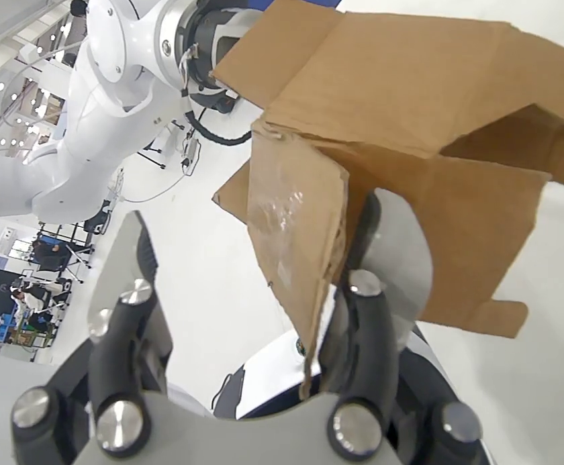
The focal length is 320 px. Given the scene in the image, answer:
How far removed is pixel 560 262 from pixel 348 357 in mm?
246

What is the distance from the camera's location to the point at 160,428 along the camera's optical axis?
58mm

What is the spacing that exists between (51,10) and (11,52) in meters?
1.262

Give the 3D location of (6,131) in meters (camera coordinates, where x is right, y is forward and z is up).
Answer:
(-4.905, 4.954, 1.807)

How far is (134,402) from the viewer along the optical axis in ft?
0.198

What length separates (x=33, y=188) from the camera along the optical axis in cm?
38.9

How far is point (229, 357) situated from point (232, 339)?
7.7 centimetres

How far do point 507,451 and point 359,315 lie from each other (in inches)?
9.46

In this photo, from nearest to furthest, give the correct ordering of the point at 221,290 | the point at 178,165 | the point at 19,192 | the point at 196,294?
the point at 19,192, the point at 221,290, the point at 196,294, the point at 178,165

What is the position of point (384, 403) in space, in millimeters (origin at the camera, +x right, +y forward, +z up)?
(20, 66, -33)

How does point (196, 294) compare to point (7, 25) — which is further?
point (7, 25)

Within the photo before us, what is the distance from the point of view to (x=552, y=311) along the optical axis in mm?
240

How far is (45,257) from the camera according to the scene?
4533 mm

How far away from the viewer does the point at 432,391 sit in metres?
0.077

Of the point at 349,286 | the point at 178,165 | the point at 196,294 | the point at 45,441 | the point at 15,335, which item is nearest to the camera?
the point at 45,441

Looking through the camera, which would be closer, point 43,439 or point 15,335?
point 43,439

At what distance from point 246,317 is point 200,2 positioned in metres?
1.385

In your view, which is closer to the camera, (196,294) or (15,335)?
(196,294)

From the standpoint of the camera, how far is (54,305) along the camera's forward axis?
4.645m

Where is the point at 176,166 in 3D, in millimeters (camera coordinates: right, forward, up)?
(-971, 2996, 637)

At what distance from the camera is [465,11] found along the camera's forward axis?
1.191 ft

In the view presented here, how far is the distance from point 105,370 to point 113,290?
2.5 cm

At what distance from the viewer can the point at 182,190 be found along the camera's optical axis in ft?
8.851
